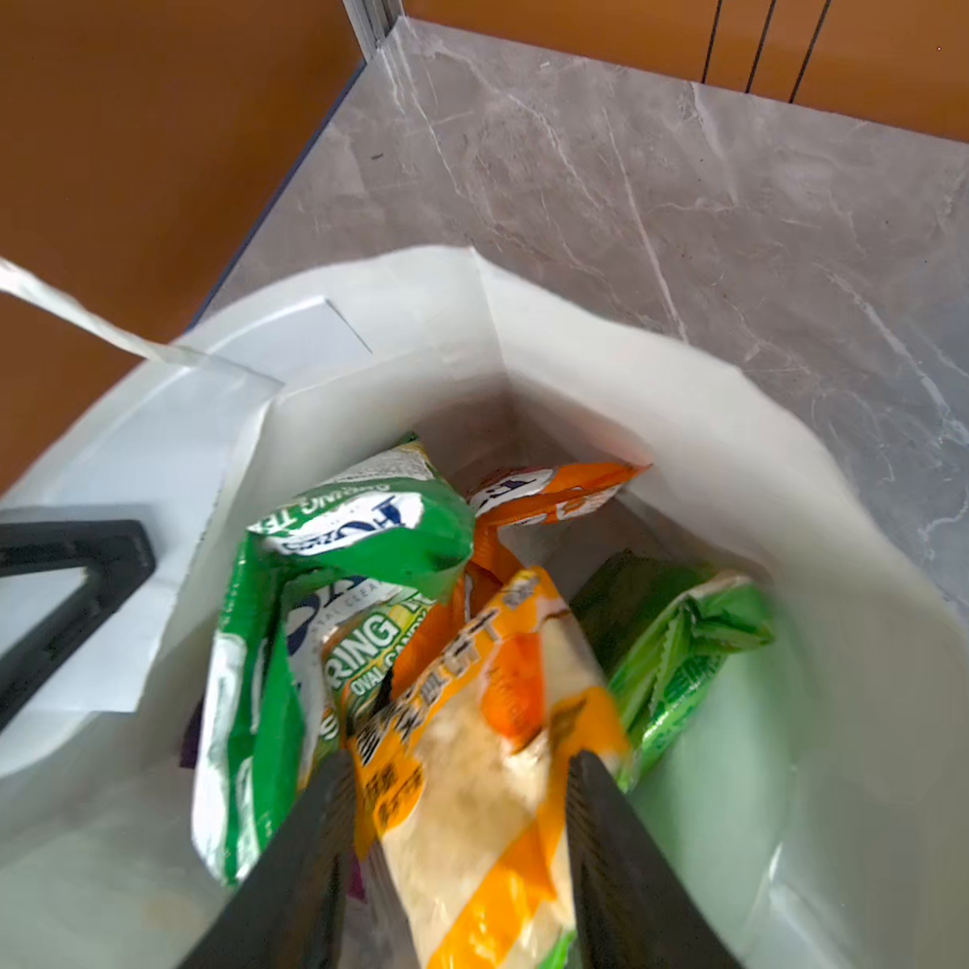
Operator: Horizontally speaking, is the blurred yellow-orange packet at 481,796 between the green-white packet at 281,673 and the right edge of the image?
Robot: Yes.
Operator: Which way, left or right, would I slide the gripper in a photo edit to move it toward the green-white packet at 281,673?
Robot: Left.
